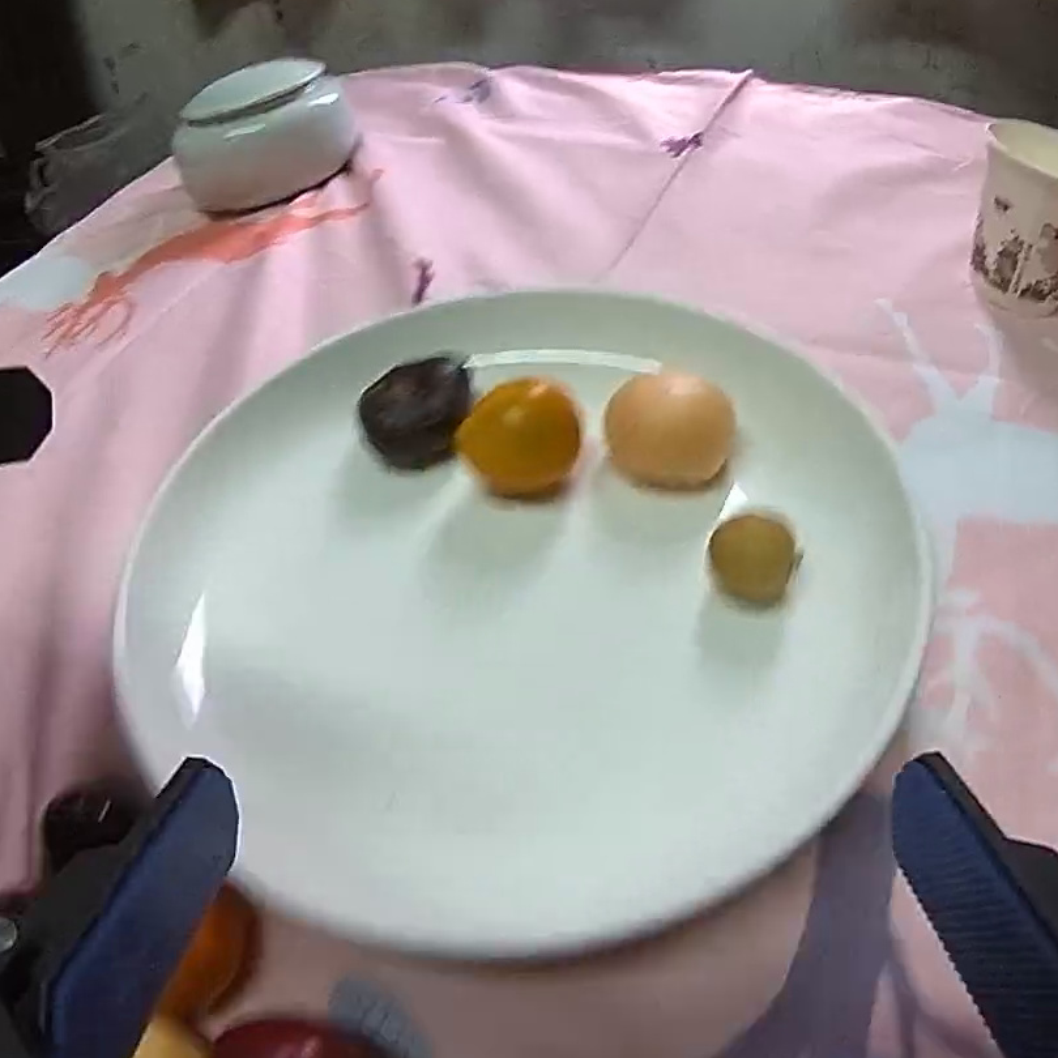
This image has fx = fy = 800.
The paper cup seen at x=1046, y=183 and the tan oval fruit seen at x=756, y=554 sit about 236 millimeters from each other.
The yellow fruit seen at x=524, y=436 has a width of 42 millimeters.
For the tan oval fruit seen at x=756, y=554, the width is 27 millimeters.
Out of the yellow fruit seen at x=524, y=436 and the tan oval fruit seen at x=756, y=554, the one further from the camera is the yellow fruit.
